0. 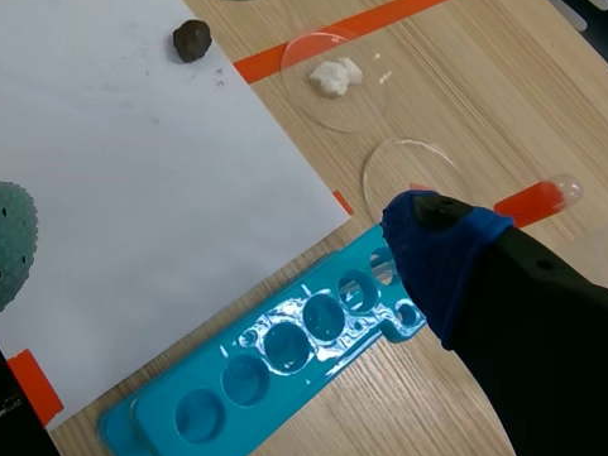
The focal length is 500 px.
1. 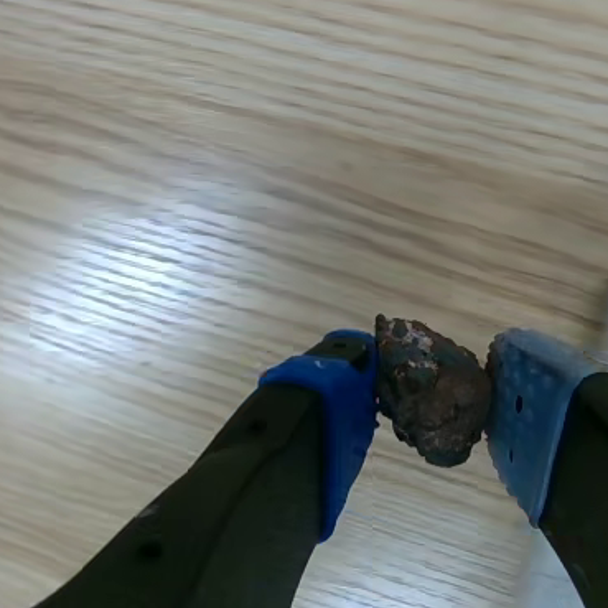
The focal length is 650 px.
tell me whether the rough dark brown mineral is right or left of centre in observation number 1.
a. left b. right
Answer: b. right
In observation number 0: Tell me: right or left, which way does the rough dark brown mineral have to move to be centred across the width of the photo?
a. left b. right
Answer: b. right
